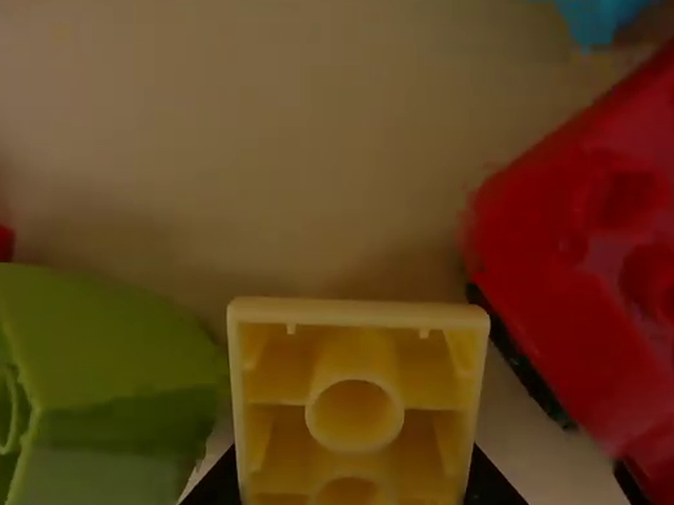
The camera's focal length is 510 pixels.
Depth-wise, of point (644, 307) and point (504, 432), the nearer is point (644, 307).
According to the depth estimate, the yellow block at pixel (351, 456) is seventy millimetres from the camera.
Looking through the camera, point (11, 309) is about seventy-three millimetres away.
